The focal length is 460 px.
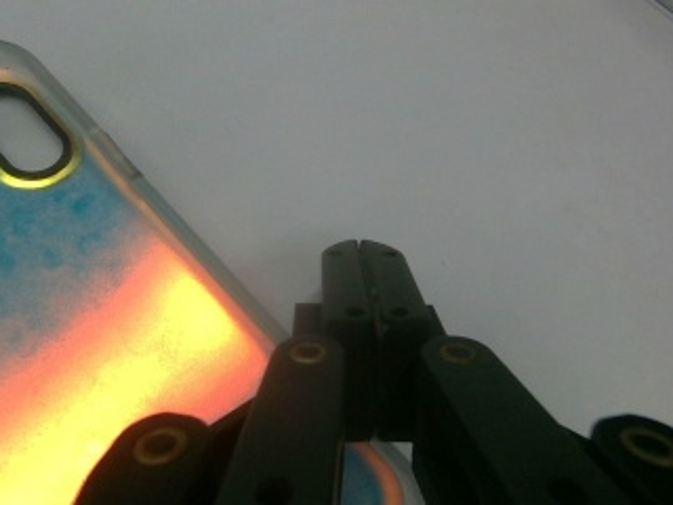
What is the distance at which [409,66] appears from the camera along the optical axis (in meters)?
0.156

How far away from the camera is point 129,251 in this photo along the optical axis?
0.103 m

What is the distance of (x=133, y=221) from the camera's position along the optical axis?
10.6 cm

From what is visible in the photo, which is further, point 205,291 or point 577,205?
point 577,205

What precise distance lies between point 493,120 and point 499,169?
0.020 meters

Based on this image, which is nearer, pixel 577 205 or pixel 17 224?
pixel 17 224

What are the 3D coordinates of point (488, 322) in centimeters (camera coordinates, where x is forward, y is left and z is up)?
(12.3, -4.0, -1.9)

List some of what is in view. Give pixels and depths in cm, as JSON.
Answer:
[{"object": "phone case", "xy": [26, 316], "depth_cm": 9.1}]

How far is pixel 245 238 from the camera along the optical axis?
0.113m

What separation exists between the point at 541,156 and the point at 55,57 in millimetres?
150

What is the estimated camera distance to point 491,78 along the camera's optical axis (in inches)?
6.49

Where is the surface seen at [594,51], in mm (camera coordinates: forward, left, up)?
(190, -105, 82)

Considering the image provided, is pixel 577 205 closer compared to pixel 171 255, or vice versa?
pixel 171 255

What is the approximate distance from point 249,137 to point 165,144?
0.88 inches

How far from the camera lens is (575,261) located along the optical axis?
5.53 inches

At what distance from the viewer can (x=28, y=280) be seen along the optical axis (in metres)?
0.094

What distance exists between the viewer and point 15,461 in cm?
8.1

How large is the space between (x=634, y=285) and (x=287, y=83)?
4.82 inches
